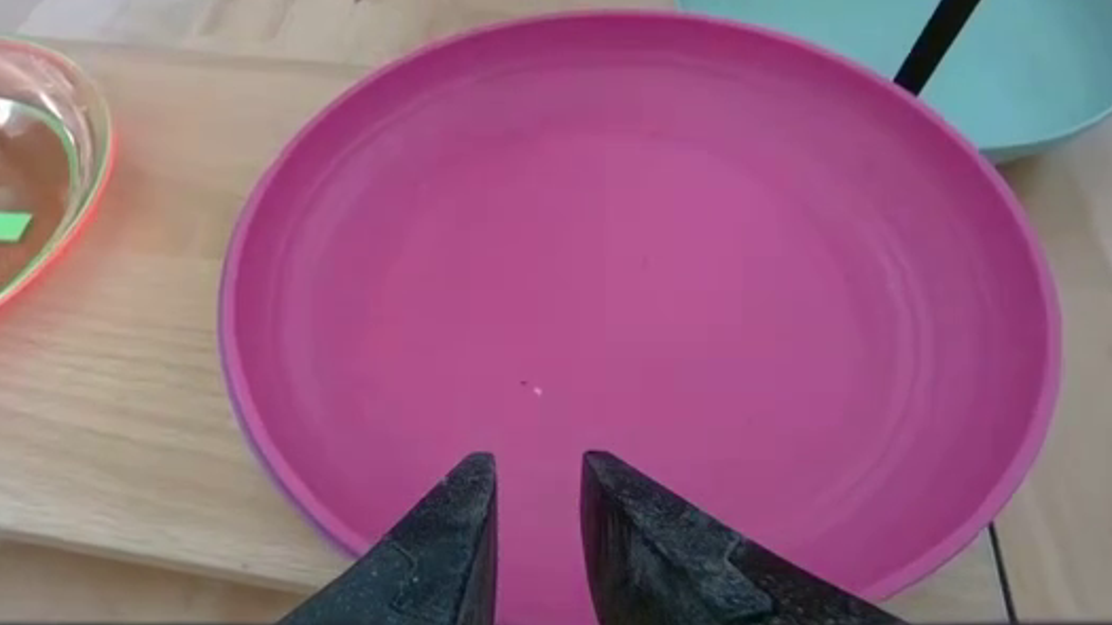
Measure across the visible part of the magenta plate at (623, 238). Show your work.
Physical span ≈ 18.6 cm
Edge pixels: (230, 387), (1041, 254)
Apparent span = √((1041 - 230)² + (387 - 254)²) = 822 px
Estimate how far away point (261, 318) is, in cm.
17.7
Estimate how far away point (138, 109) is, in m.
0.26
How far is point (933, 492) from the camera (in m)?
0.14
